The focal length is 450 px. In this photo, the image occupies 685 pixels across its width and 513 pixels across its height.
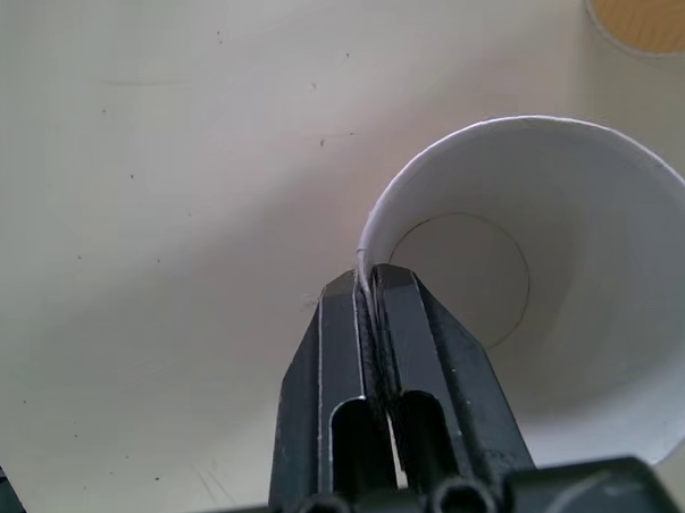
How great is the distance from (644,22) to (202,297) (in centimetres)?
17.1

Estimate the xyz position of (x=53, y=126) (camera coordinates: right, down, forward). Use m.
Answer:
(-0.108, -0.049, 0.163)

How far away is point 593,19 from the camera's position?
166mm

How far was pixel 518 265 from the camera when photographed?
0.459 ft

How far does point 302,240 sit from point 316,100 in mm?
51

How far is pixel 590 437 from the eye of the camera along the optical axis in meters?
0.098

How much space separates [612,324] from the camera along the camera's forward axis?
4.25 inches

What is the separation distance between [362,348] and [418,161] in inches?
1.46

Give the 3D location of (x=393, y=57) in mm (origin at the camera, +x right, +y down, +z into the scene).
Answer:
(19, -73, 164)

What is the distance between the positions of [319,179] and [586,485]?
12.9cm

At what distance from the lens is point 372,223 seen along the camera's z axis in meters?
0.084

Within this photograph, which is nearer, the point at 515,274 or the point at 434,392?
the point at 434,392

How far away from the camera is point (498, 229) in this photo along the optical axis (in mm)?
140

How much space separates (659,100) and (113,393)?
0.751 ft

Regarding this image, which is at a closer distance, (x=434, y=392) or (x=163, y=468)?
(x=434, y=392)

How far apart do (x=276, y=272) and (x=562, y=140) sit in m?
0.103

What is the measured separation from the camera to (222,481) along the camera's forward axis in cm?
16.1

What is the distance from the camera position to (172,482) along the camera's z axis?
0.162 meters

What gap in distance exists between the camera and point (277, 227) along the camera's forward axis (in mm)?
162

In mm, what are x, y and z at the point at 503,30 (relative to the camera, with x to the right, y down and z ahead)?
(60, -84, 166)

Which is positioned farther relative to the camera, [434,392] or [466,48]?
[466,48]
